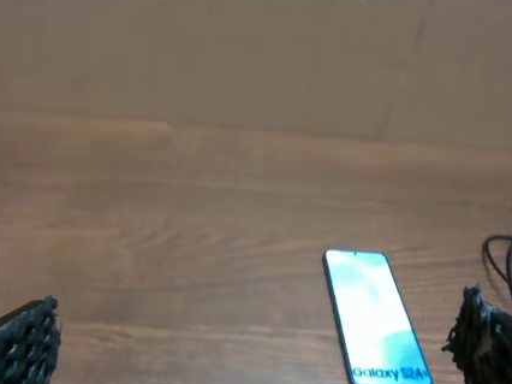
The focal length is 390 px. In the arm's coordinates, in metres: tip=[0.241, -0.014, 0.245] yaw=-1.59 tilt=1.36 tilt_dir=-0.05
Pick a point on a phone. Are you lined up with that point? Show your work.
Phone: pixel (386, 366)
Going straight down, the gripper lands: below the picture
Gap right in the picture ≈ 0.165 m
Gap up in the picture ≈ 0.121 m
Picture right, in the arm's axes = (cos(yaw), sin(yaw)) = (cos(-1.59), sin(-1.59)) = (-0.019, -1.000)
Picture up, in the arm's axes = (-sin(yaw), cos(yaw)) = (1.000, -0.019)
Move = gap right * picture right + gap up * picture up = 0.165 * (-0.019, -1.000) + 0.121 * (1.000, -0.019) = (0.118, -0.167) m
Target = tip + move = (0.241, -0.014) + (0.118, -0.167) = (0.359, -0.181) m
Distance to move = sqrt(0.118^2 + (-0.167)^2) = 0.204 m
Lined up (within 0.02 m)? 0.204 >= 0.02, so no
